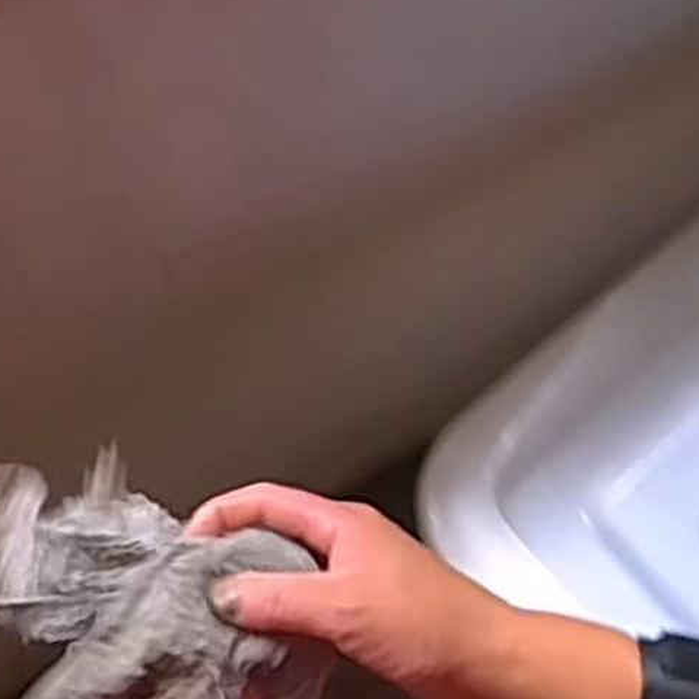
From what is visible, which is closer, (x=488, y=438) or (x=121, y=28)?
(x=121, y=28)

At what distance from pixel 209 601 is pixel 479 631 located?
0.10 metres

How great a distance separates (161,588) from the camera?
40.5 cm

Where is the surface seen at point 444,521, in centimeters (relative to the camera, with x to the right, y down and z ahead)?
(6.1, 11.1, 71.8)

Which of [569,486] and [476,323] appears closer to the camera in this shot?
[569,486]

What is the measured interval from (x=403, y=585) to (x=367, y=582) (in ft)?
0.04

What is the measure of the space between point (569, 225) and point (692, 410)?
0.21 meters

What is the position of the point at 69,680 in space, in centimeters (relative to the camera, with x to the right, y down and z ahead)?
(-10.1, 11.9, 39.1)

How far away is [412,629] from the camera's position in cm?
40.2

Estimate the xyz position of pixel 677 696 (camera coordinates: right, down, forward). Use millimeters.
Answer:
(113, 120, 393)

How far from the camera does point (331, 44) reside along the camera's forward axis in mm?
859

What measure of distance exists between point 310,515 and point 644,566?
1.161 ft

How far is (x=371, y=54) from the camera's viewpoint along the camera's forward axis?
86.1 centimetres

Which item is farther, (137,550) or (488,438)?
(488,438)

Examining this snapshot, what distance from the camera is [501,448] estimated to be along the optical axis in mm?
745

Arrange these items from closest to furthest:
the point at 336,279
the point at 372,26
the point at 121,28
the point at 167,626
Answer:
the point at 167,626 < the point at 121,28 < the point at 372,26 < the point at 336,279

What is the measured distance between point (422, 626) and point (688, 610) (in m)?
0.36

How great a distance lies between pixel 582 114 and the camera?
0.85 metres

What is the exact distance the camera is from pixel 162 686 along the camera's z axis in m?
0.40

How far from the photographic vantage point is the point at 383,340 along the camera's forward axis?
37.54 inches

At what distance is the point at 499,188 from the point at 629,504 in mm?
293

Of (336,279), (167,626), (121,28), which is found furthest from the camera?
(336,279)

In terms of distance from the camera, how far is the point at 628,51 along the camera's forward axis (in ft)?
2.66
